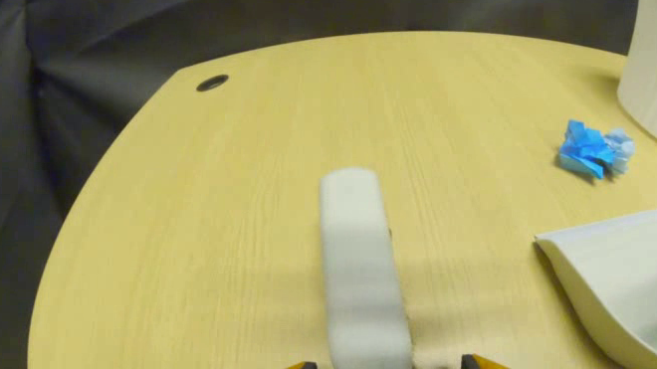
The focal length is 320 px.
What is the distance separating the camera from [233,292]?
19.7 centimetres

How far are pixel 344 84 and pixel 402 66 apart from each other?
3.70 inches

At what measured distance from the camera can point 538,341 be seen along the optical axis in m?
0.134

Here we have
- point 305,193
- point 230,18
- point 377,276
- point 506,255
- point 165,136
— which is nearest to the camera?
point 377,276

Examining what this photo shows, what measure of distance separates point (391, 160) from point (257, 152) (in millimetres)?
129

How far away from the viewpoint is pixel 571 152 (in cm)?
22.2

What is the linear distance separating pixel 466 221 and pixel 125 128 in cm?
49.2

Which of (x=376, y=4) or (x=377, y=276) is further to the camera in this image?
(x=376, y=4)

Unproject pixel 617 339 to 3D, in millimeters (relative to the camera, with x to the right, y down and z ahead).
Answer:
(154, 92, 98)

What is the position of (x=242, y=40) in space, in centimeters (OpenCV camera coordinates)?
(-17.7, -31.9, 54.8)

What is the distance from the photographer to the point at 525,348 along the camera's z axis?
133mm

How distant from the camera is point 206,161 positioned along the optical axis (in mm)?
309

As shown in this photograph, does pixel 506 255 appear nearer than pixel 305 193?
Yes

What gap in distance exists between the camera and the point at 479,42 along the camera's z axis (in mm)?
468

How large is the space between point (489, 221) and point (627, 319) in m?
0.126

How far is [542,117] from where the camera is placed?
0.942 feet

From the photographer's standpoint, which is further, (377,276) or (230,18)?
(230,18)

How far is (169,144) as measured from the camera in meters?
0.352

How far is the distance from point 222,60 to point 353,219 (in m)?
0.546

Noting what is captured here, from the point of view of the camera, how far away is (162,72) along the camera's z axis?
58.7 centimetres

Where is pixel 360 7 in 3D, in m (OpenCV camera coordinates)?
(0.041, -0.369, 0.497)

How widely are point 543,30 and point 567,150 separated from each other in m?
0.468

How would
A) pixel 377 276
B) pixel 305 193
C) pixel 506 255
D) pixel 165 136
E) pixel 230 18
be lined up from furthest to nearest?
pixel 230 18, pixel 165 136, pixel 305 193, pixel 506 255, pixel 377 276
